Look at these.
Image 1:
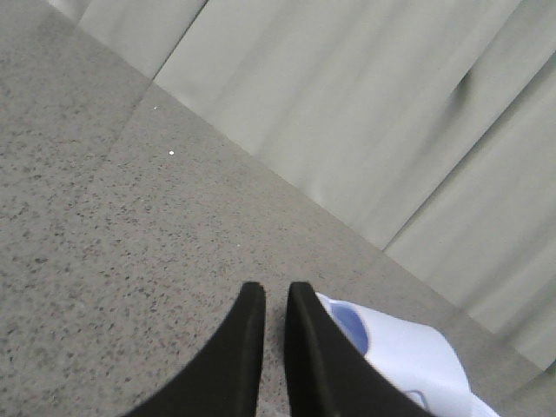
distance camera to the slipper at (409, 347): 29.9 centimeters
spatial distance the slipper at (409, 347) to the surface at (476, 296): 48.8 centimeters
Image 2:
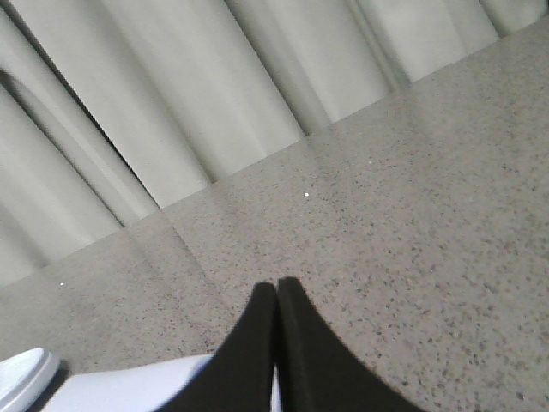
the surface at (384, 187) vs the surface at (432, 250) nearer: The surface at (432, 250)
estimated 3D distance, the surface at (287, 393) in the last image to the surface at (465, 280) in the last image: 18.5 centimeters
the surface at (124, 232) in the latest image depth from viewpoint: 67.6 centimeters
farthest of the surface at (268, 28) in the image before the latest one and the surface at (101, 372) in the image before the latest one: The surface at (268, 28) in the image before the latest one
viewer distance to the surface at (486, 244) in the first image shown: 68.4 centimeters
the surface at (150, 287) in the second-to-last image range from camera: 25.6 centimeters
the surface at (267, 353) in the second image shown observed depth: 7.8 centimeters
